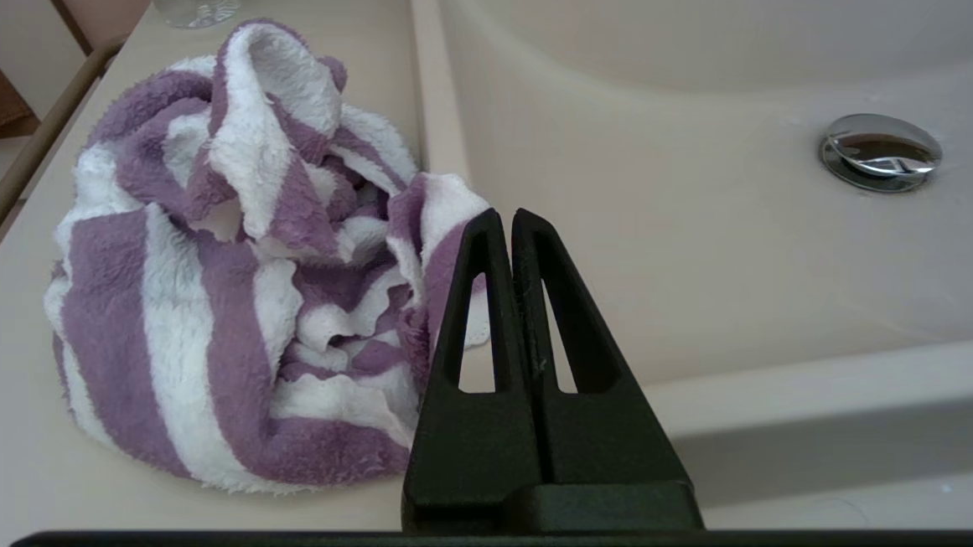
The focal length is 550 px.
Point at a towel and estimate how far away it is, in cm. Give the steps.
Location: (240, 279)
Endpoints: (190, 477), (323, 57)
Size in pixels = sqrt((323 - 190)^2 + (477 - 57)^2) = 441 px
Actual size: about 14.6 cm
Depth = focal length * actual size / size in pixels = 550 * 14.6 / 441 = 18.2 cm
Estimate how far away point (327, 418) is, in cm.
17.0
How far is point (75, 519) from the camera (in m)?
0.178
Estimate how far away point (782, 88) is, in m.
0.402
